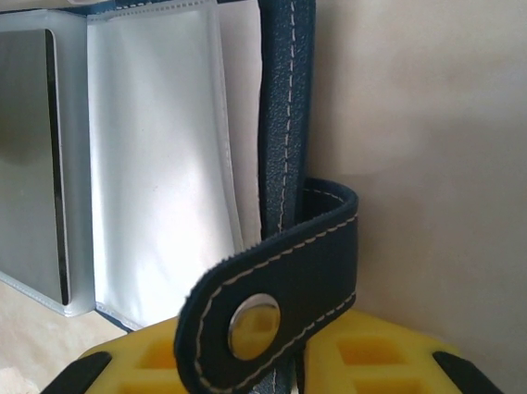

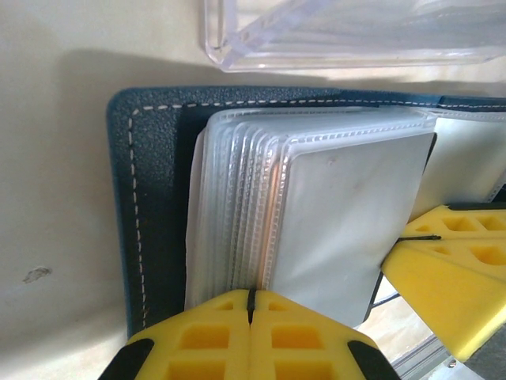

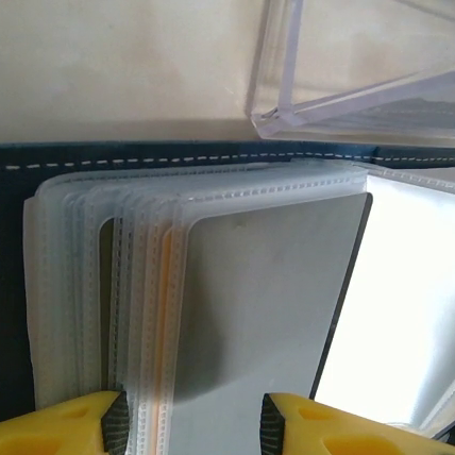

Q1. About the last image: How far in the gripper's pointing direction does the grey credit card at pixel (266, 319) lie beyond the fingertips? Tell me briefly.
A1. About 0.012 m along the axis.

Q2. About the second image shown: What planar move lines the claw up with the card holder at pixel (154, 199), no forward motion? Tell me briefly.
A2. The move is 0.022 m left and 0.039 m up.

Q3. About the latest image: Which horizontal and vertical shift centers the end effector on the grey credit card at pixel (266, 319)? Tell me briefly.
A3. That's 0.017 m right and 0.016 m up.

